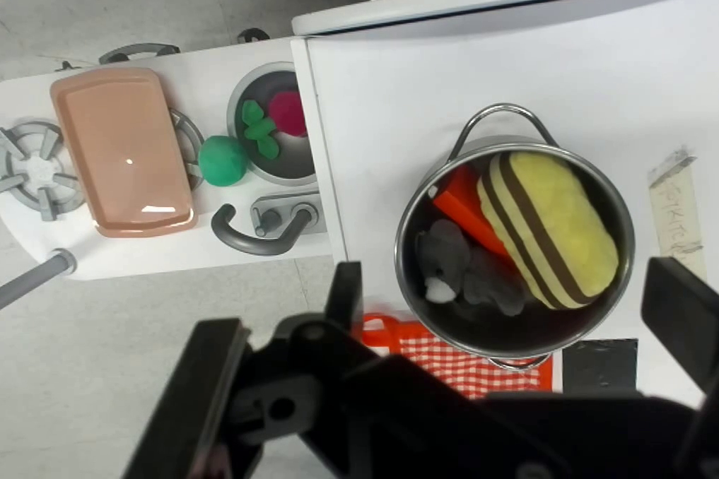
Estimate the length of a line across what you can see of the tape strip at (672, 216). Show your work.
Actual span ≈ 2.6 cm
Edges: (653, 218), (698, 214)
Span in pixels = √((698 − 653)² + (218 − 214)²) = 45 px
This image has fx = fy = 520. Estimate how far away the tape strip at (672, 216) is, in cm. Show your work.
Depth = focal length × actual span ÷ span in pixels = 520 × 2.6 ÷ 45 = 30.0 cm
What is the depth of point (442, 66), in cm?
29.3
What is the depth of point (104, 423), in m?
1.458
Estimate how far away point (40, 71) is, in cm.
112.7
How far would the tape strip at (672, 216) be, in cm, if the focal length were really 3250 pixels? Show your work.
Depth = focal length × actual span ÷ span in pixels = 3250 × 2.6 ÷ 45 = 187.8 cm
